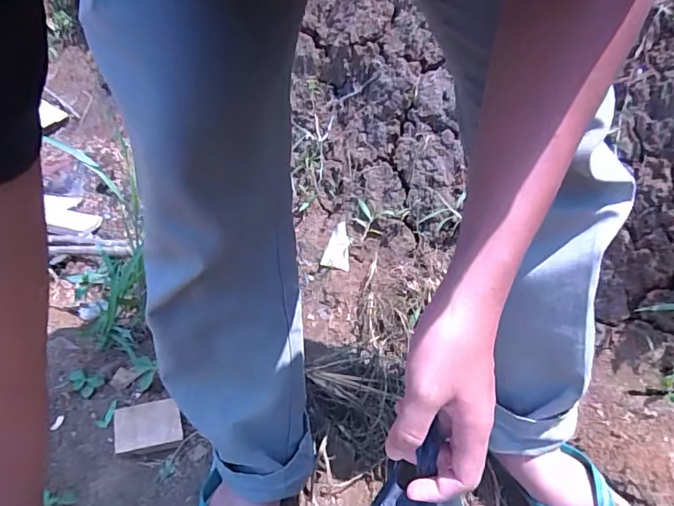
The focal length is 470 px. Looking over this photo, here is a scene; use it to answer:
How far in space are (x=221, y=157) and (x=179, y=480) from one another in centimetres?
50.5

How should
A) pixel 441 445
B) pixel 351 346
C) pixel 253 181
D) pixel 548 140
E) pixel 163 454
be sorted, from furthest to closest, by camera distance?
pixel 351 346, pixel 163 454, pixel 253 181, pixel 441 445, pixel 548 140

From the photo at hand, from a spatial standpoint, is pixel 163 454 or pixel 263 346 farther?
pixel 163 454

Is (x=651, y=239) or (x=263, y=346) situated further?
(x=651, y=239)

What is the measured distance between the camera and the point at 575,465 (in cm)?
58.7

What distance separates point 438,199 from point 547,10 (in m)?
0.63

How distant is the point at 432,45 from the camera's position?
103.9 cm

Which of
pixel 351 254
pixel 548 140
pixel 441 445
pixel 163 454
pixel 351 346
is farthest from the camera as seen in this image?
pixel 351 254

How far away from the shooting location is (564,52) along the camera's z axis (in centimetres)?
29.4

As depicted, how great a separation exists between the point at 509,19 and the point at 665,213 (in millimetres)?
580

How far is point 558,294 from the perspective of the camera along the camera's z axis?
1.547ft

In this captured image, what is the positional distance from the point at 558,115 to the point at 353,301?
645 millimetres

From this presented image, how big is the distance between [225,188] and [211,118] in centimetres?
5.8

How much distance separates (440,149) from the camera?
0.95m

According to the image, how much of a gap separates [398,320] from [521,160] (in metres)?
0.54

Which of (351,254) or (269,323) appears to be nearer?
(269,323)

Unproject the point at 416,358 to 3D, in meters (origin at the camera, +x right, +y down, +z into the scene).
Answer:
(0.051, 0.068, 0.304)

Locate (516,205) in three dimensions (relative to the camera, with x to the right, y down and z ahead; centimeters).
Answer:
(11.3, -3.0, 29.7)

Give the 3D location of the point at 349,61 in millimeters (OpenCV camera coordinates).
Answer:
(30, -464, 1147)

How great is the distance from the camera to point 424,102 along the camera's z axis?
1005 millimetres

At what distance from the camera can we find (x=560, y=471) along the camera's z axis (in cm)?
58.1

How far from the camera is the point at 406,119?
102.9 centimetres

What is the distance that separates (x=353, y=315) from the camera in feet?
2.88
